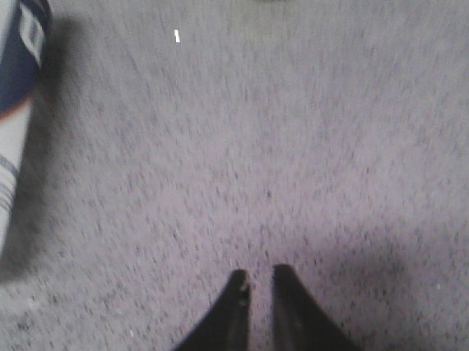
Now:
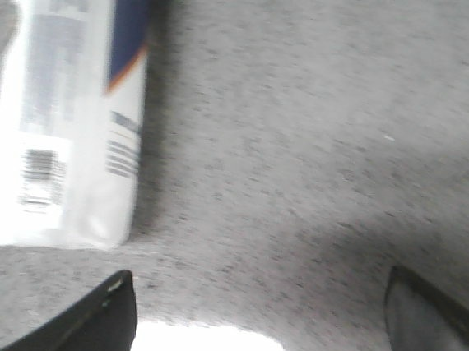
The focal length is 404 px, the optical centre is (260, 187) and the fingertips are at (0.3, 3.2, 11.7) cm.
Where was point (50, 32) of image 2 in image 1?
out of view
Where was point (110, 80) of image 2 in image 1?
out of view
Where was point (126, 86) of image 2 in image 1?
[5, 129]
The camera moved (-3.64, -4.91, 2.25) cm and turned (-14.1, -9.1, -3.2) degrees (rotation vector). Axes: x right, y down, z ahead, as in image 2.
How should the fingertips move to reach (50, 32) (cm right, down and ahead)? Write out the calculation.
Match in image 1: out of view, so can't triangulate
Depth by eye ≈ 21.5 cm
Right of the camera ≈ -11.0 cm
Down from the camera ≈ -8.2 cm
Offset = (right, down, depth) - fingertips = (-11.0, -8.2, 21.5) - (0.3, 3.2, 11.7) = (-11.3, -11.4, 9.8) cm
Between the fingers? no
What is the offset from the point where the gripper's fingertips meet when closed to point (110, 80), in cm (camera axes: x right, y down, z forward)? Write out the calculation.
Match in image 1: out of view, so can't triangulate
Depth by eye ≈ 22.3 cm
Right of the camera = (x - centre x) * depth / focal length = (110 - 260) * 22.3 / 404 = -8.3 cm
Down from the camera = (y - centre y) * depth / focal length = (80 - 187) * 22.3 / 404 = -5.9 cm
Offset = (right, down, depth) - fingertips = (-8.3, -5.9, 22.3) - (0.3, 3.2, 11.7) = (-8.6, -9.1, 10.6) cm
Between the fingers? no
